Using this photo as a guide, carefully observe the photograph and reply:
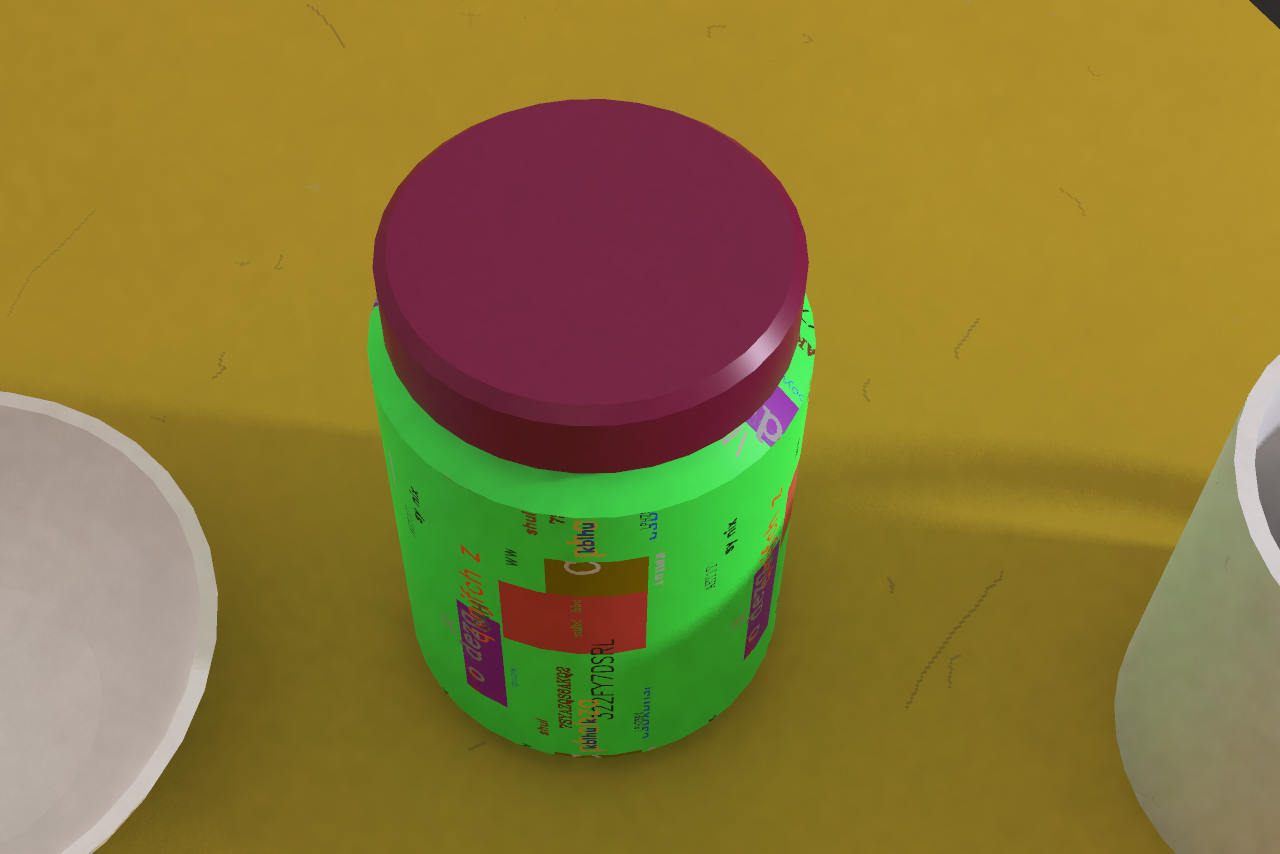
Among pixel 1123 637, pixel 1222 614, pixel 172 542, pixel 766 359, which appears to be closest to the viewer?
pixel 766 359

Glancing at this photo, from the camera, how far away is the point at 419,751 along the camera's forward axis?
31.7 centimetres

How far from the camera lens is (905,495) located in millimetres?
351

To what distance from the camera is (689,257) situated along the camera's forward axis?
0.823 ft

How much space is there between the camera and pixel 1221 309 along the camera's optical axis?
0.38 metres

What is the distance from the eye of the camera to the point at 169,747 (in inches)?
11.13

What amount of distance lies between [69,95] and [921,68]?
200 millimetres

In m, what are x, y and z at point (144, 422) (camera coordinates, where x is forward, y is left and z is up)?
(0.358, 0.100, 0.001)

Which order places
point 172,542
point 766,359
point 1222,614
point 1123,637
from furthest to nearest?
point 1123,637 > point 172,542 > point 1222,614 > point 766,359

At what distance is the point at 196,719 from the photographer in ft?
1.05

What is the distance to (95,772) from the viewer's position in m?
0.31

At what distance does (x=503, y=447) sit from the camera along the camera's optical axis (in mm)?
244

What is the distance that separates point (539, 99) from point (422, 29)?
0.04 metres

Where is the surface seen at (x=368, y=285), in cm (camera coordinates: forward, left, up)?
(38.1, 5.8, 3.0)

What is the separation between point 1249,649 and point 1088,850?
6.2 centimetres

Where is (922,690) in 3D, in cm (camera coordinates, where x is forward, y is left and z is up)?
(32.5, -5.2, -4.8)

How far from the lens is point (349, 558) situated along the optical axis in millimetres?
340

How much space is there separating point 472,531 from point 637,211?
5.2 centimetres

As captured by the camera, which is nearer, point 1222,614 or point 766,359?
point 766,359

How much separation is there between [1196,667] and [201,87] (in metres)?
0.26

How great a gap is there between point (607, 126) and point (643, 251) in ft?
0.08

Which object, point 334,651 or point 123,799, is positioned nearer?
point 123,799

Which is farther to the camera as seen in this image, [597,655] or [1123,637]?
[1123,637]
